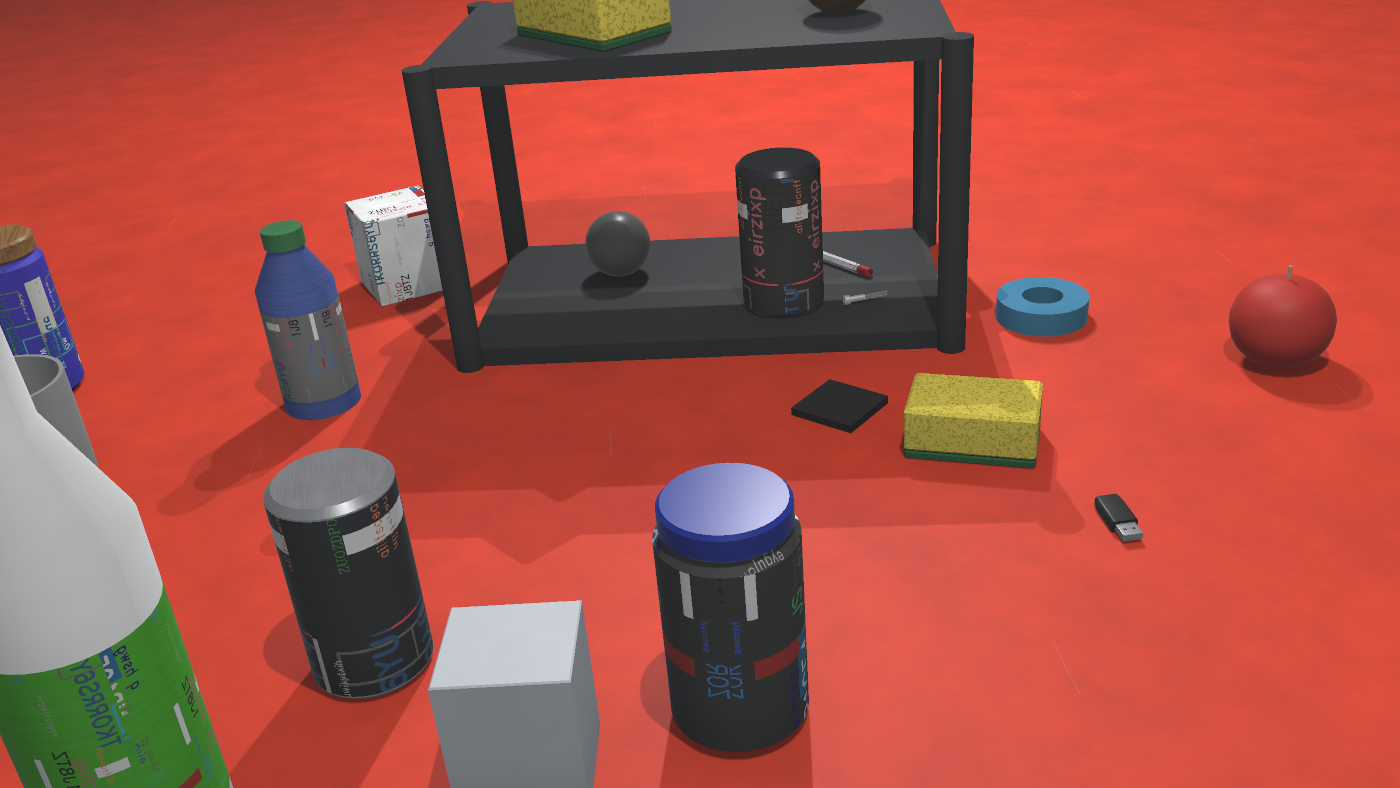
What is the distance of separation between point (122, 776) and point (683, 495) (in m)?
0.263

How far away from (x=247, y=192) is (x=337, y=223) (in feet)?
0.599

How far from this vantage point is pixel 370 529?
0.638 metres

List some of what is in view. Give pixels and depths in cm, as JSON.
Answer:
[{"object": "box", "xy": [394, 245], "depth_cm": 112.2}, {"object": "USB stick", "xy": [1118, 517], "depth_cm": 76.2}]

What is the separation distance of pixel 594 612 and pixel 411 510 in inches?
6.95

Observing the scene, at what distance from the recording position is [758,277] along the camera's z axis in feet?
3.309

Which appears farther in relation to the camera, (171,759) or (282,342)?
(282,342)

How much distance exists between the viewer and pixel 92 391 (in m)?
1.033

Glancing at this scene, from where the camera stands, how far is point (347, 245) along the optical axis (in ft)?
4.201

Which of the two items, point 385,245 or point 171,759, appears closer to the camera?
point 171,759

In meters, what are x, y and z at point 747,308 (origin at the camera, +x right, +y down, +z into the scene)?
(0.039, -0.070, 1.043)

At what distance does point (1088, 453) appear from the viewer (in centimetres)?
84.2

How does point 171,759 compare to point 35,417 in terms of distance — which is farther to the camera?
point 171,759

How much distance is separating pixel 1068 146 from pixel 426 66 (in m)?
0.759

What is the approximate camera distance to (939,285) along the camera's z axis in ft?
3.149

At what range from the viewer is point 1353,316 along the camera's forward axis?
0.984 m

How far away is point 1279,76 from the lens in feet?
5.080

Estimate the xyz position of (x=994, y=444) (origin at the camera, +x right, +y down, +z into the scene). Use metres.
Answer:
(0.191, 0.033, 0.829)
